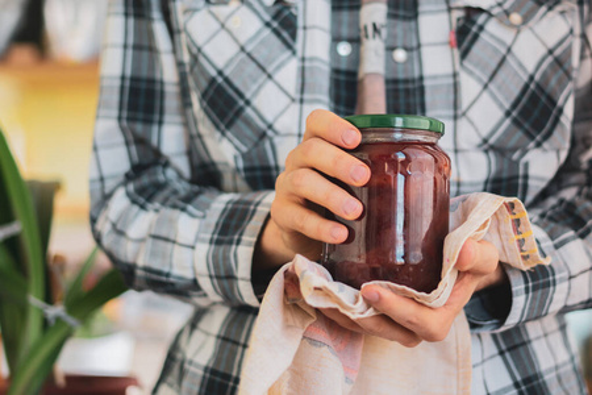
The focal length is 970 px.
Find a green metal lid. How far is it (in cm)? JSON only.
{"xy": [396, 121], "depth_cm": 67.1}
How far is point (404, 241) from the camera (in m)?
0.683
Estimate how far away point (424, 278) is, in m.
0.694
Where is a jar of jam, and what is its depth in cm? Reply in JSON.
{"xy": [396, 206], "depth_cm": 67.9}
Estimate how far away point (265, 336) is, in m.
0.708
